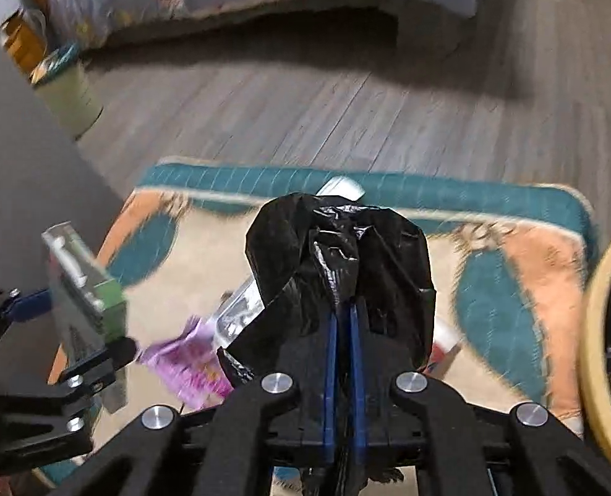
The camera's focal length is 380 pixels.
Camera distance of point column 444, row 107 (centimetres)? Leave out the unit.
72.4
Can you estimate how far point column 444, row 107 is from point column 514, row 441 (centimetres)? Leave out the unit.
78.4
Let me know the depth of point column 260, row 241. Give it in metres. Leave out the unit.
0.152
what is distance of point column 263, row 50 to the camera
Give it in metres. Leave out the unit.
1.043
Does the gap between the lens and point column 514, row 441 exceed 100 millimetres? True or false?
False
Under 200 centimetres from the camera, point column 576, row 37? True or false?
True
